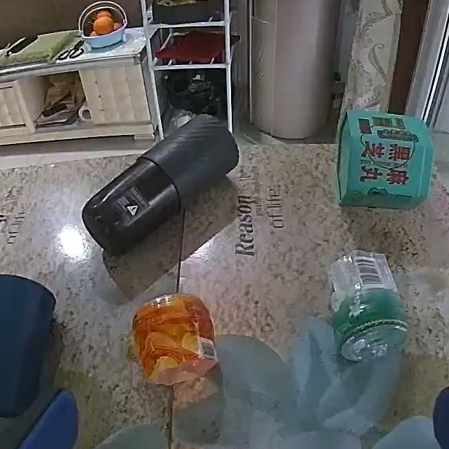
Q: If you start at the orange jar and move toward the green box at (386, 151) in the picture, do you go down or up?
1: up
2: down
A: 1
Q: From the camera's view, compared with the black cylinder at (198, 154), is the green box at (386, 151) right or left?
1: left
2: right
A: 2
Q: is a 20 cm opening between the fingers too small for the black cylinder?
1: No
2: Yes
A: 1
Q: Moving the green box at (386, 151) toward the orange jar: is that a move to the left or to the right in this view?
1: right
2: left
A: 2
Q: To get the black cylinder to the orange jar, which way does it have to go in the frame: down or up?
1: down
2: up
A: 1
